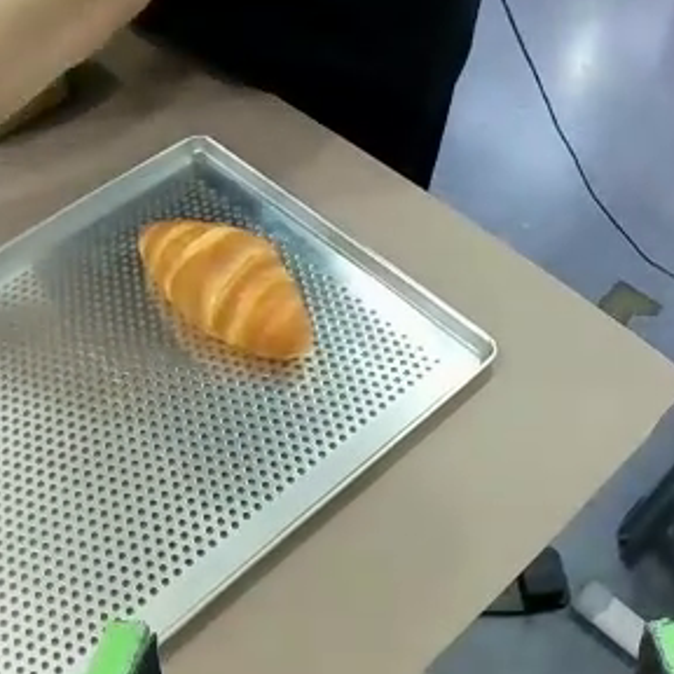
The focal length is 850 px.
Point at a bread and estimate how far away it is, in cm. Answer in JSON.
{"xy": [218, 274], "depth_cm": 49.6}
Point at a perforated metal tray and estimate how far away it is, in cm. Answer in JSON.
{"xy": [31, 466], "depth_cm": 46.4}
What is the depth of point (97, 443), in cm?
47.6
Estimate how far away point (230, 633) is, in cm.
41.7
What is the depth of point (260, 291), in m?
0.498
